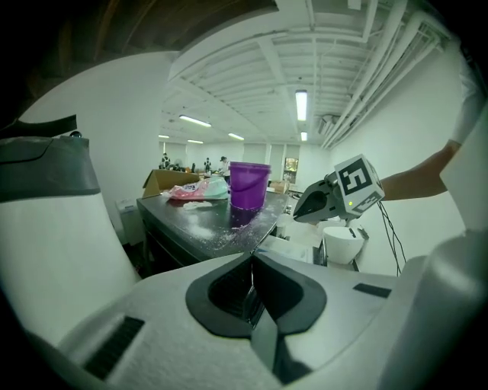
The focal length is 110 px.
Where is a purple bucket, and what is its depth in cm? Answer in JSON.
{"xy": [248, 177], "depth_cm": 37.8}
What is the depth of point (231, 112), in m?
3.03
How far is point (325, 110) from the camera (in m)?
2.14
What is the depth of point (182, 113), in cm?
301.2
